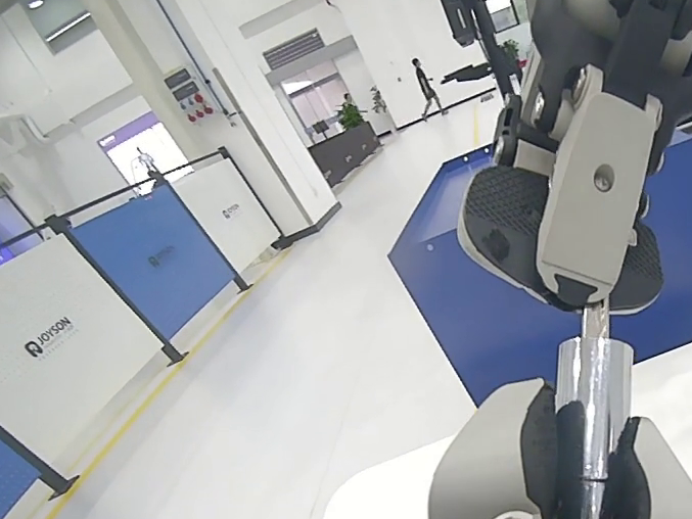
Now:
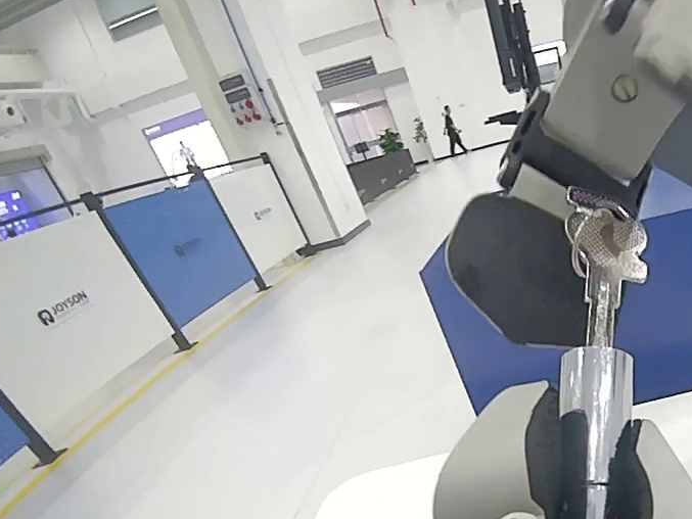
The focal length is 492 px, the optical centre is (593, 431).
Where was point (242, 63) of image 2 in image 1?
[185, 57]
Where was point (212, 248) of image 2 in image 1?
[186, 254]
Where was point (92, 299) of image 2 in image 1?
[76, 324]
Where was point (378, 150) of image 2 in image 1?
[338, 127]
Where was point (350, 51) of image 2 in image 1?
[293, 26]
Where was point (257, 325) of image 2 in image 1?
[244, 326]
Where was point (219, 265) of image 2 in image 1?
[196, 270]
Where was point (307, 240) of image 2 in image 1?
[280, 232]
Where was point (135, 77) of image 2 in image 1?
[80, 88]
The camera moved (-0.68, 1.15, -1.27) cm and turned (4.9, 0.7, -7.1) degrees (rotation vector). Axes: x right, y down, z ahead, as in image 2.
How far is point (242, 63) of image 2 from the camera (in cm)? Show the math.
Match in image 1: (185, 57)
Lens distortion: too large to triangulate
Depth by eye: about 436.5 cm
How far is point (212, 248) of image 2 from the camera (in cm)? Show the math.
Match in image 1: (186, 254)
Lens distortion: too large to triangulate
Depth by eye: about 406.4 cm
